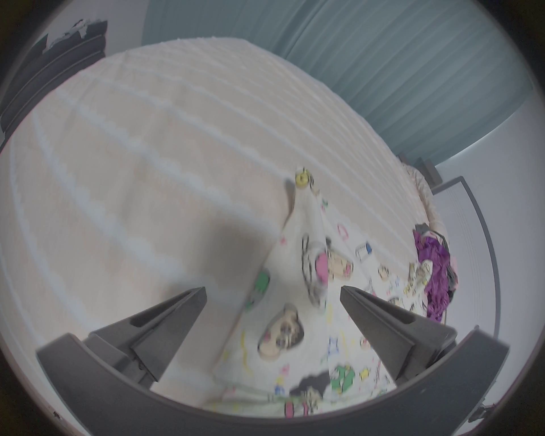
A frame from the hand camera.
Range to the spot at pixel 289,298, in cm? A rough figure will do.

around 13 centimeters

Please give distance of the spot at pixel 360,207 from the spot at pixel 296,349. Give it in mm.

around 256 millimeters

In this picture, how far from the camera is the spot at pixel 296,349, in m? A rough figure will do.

around 0.12 meters

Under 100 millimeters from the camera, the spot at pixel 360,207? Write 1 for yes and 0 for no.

0

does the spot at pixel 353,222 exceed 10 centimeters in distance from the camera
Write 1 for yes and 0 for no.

1

